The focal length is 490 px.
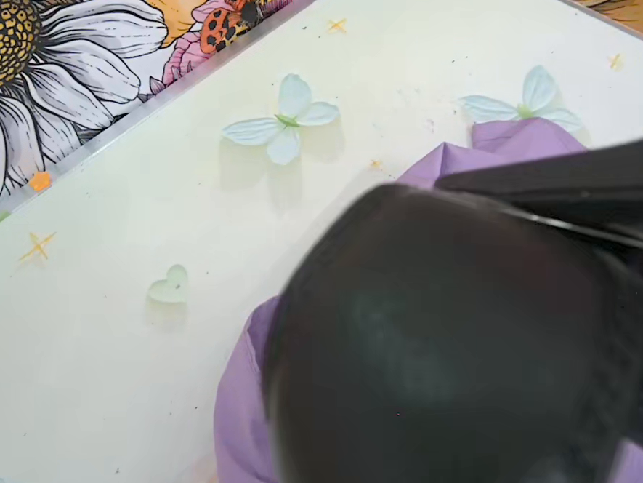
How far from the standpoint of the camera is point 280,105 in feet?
1.674

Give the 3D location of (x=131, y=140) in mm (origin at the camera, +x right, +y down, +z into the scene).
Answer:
(-196, -101, 510)

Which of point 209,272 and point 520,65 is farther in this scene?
point 520,65

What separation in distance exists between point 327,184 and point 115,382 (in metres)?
0.230

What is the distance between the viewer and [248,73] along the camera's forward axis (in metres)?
0.538

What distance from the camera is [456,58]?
1.699 ft

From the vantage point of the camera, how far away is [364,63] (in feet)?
1.734

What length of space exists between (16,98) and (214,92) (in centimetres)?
18.3

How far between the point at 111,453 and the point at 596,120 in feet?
1.630

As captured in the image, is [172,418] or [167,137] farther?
[167,137]

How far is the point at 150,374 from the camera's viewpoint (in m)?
0.399

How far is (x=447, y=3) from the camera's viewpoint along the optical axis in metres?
0.561

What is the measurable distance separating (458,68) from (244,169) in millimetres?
254

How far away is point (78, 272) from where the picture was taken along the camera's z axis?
447 millimetres

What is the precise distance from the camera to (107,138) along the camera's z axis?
524mm

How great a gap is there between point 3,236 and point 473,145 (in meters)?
0.446

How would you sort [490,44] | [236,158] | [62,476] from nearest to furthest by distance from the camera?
[62,476] → [236,158] → [490,44]

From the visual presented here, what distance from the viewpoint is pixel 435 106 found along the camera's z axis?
1.607ft

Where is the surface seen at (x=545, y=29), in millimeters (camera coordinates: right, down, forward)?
(257, -228, 524)

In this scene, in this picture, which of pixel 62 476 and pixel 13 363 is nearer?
pixel 62 476

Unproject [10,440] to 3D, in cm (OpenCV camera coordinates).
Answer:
(-22.5, 13.3, 38.8)

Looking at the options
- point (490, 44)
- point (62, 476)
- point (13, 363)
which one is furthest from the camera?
point (490, 44)

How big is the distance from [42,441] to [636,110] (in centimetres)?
58.1
